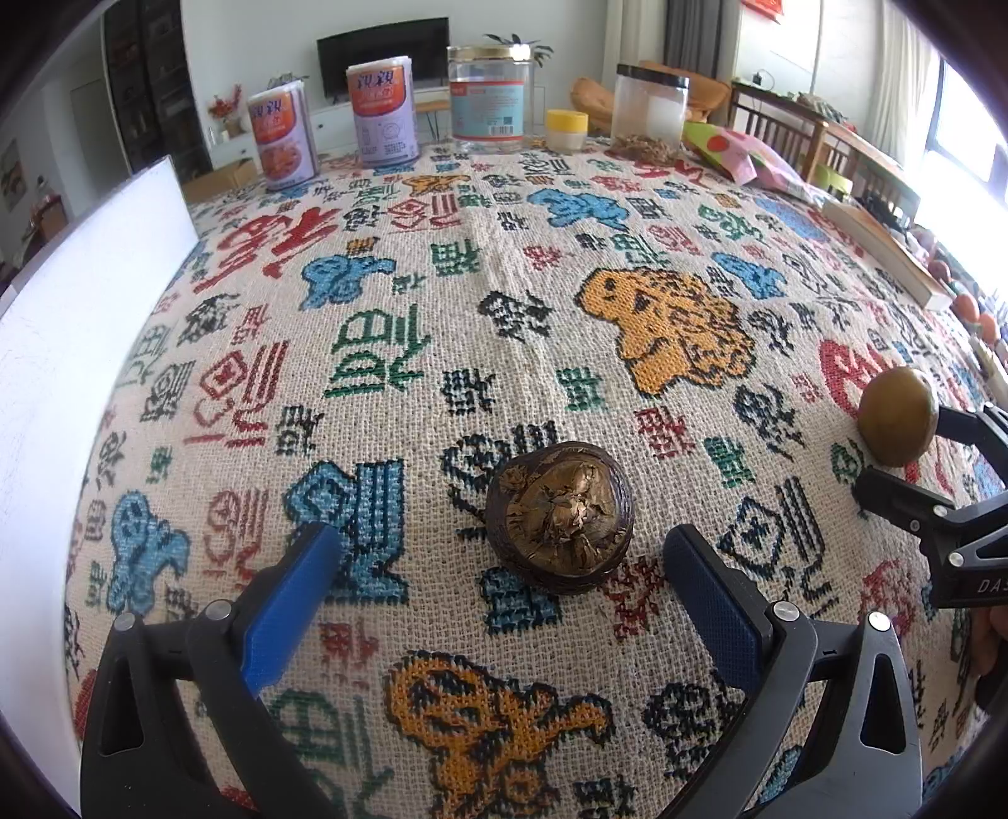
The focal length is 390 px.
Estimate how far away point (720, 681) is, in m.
0.081
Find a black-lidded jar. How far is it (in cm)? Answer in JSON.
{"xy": [651, 108], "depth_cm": 30.2}
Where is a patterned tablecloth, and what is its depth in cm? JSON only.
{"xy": [441, 303], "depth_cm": 18.1}
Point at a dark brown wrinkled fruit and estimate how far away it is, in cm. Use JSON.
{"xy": [559, 518], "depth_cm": 8.5}
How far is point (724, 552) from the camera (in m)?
0.107
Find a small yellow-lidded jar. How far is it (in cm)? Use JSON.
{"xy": [566, 131], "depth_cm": 32.8}
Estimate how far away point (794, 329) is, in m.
0.172
